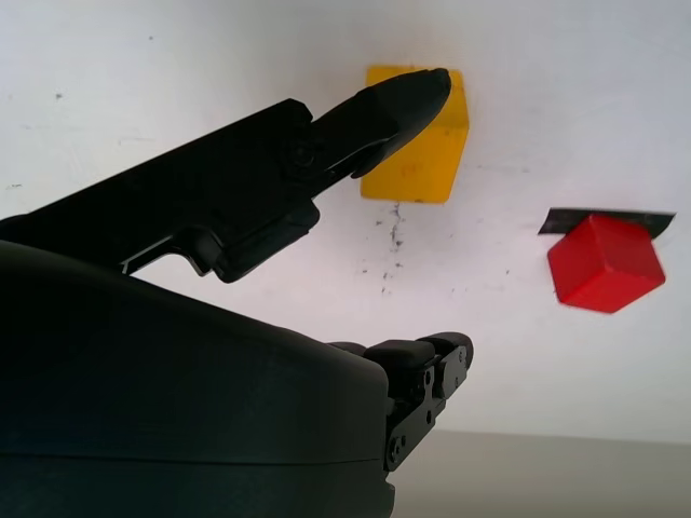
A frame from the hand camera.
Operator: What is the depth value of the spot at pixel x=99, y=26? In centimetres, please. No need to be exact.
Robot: 21 centimetres
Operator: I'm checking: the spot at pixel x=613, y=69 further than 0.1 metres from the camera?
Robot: yes
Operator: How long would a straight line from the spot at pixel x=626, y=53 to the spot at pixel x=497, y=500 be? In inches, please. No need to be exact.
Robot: 27 inches
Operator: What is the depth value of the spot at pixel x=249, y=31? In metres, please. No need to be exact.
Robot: 0.20 metres
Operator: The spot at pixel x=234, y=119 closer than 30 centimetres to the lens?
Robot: yes
